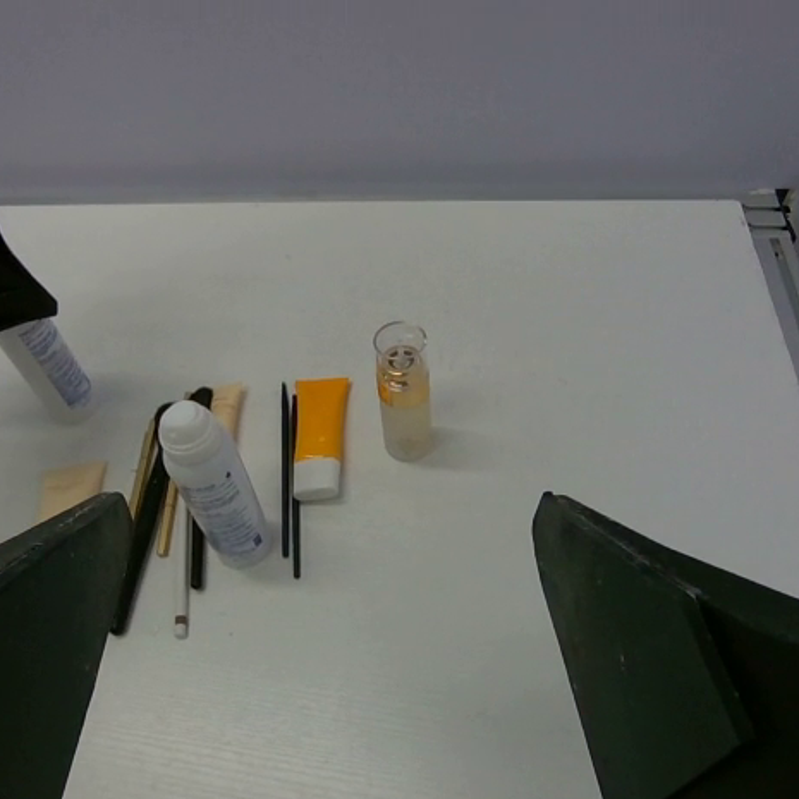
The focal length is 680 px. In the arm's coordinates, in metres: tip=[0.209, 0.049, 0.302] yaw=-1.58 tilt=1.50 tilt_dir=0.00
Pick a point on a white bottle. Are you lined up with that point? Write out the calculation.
White bottle: pixel (201, 456)
Where the gripper would land if lowered vertically: (399, 761)
Offset right in the picture ≈ -0.095 m
Offset up in the picture ≈ 0.134 m
Picture right, in the arm's axes = (cos(yaw), sin(yaw)) = (cos(-1.58), sin(-1.58)) = (-0.009, -1.000)
Picture up, in the arm's axes = (-sin(yaw), cos(yaw)) = (1.000, -0.009)
Move = offset right × picture right + offset up × picture up = -0.095 × (-0.009, -1.000) + 0.134 × (1.000, -0.009) = (0.135, 0.094) m
Target = tip + move = (0.209, 0.049) + (0.135, 0.094) = (0.344, 0.143) m
Length of the move = √(0.135² + 0.094²) = 0.165 m
Lined up (within 0.02 m)? 0.165 ≥ 0.02, so no
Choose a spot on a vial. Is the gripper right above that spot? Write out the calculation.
Vial: pixel (399, 342)
Where the gripper would land if lowered vertically: (399, 761)
Offset right in the picture ≈ 0.019 m
Offset up in the picture ≈ 0.227 m
Picture right, in the arm's axes = (cos(yaw), sin(yaw)) = (cos(-1.58), sin(-1.58)) = (-0.009, -1.000)
Picture up, in the arm's axes = (-sin(yaw), cos(yaw)) = (1.000, -0.009)
Move = offset right × picture right + offset up × picture up = 0.019 × (-0.009, -1.000) + 0.227 × (1.000, -0.009) = (0.227, -0.021) m
Target = tip + move = (0.209, 0.049) + (0.227, -0.021) = (0.436, 0.028) m
Length of the move = √(0.227² + (-0.021)²) = 0.228 m
Lined up (within 0.02 m)? 0.228 ≥ 0.02, so no
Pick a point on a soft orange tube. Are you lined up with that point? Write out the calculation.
Soft orange tube: pixel (320, 437)
Where the gripper would land if lowered vertically: (399, 761)
Offset right in the picture ≈ -0.047 m
Offset up in the picture ≈ 0.224 m
Picture right, in the arm's axes = (cos(yaw), sin(yaw)) = (cos(-1.58), sin(-1.58)) = (-0.009, -1.000)
Picture up, in the arm's axes = (-sin(yaw), cos(yaw)) = (1.000, -0.009)
Move = offset right × picture right + offset up × picture up = -0.047 × (-0.009, -1.000) + 0.224 × (1.000, -0.009) = (0.224, 0.045) m
Target = tip + move = (0.209, 0.049) + (0.224, 0.045) = (0.433, 0.094) m
Length of the move = √(0.224² + 0.045²) = 0.228 m
Lined up (within 0.02 m)? 0.228 ≥ 0.02, so no
